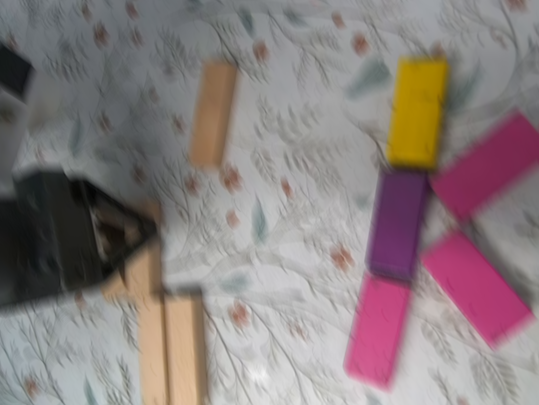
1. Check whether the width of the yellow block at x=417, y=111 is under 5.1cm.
Yes.
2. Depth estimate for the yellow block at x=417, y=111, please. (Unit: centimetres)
23.9
